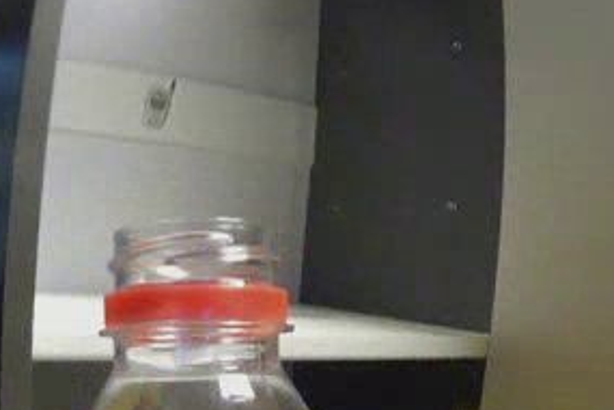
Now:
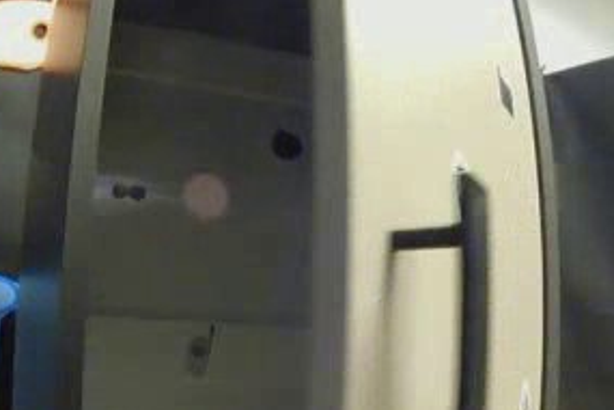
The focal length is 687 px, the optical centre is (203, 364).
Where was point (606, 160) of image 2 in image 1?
hidden
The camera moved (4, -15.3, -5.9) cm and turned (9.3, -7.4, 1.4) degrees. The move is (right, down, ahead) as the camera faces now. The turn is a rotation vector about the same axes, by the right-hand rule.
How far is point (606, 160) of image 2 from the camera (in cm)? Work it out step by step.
Same point in image 1: hidden, so can't triangulate
Depth ≈ 131.7 cm
